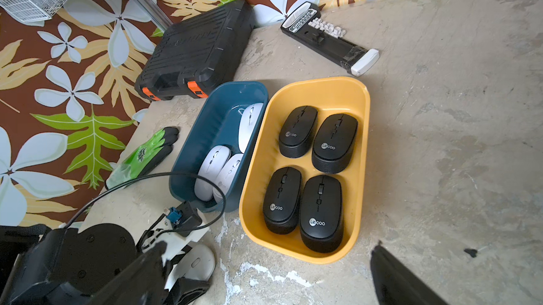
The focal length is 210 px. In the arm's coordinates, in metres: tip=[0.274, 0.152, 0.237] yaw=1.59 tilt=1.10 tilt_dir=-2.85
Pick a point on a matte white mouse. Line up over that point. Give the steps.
Matte white mouse: at (250, 118)
Going straight down, the gripper lands at: (348, 275)
Offset right in the image ≈ -0.137 m
Offset up in the image ≈ 0.261 m
Image right, in the arm's axes = (cos(yaw), sin(yaw)) = (cos(1.59), sin(1.59)) = (-0.019, 1.000)
Image up, in the arm's axes = (-sin(yaw), cos(yaw)) = (-1.000, -0.019)
Move = offset right × image right + offset up × image up = -0.137 × (-0.019, 1.000) + 0.261 × (-1.000, -0.019) = (-0.258, -0.142) m
Target = tip + move = (0.274, 0.152) + (-0.258, -0.142) = (0.016, 0.010) m
Length of the move = √((-0.258)² + (-0.142)²) = 0.294 m
Lined up to begin with (within 0.02 m)? 0.294 ≥ 0.02, so no
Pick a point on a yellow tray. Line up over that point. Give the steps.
Yellow tray: at (334, 94)
Going straight down, the gripper lands at: (348, 275)
Offset right in the image ≈ 0.033 m (measured parallel to the ground, though from here the point appears left of the landing spot)
Offset up in the image ≈ 0.239 m
Image right, in the arm's axes = (cos(yaw), sin(yaw)) = (cos(1.59), sin(1.59)) = (-0.019, 1.000)
Image up, in the arm's axes = (-sin(yaw), cos(yaw)) = (-1.000, -0.019)
Move = offset right × image right + offset up × image up = 0.033 × (-0.019, 1.000) + 0.239 × (-1.000, -0.019) = (-0.240, 0.028) m
Target = tip + move = (0.274, 0.152) + (-0.240, 0.028) = (0.034, 0.180) m
Length of the move = √((-0.240)² + 0.028²) = 0.242 m
Lined up to begin with (within 0.02 m)? 0.242 ≥ 0.02, so no
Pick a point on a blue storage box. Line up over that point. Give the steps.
Blue storage box: at (214, 130)
Going straight down, the gripper lands at: (348, 275)
Offset right in the image ≈ -0.238 m
Offset up in the image ≈ 0.268 m
Image right, in the arm's axes = (cos(yaw), sin(yaw)) = (cos(1.59), sin(1.59)) = (-0.019, 1.000)
Image up, in the arm's axes = (-sin(yaw), cos(yaw)) = (-1.000, -0.019)
Move = offset right × image right + offset up × image up = -0.238 × (-0.019, 1.000) + 0.268 × (-1.000, -0.019) = (-0.263, -0.243) m
Target = tip + move = (0.274, 0.152) + (-0.263, -0.243) = (0.011, -0.091) m
Length of the move = √((-0.263)² + (-0.243)²) = 0.358 m
Lined up to begin with (within 0.02 m)? 0.358 ≥ 0.02, so no
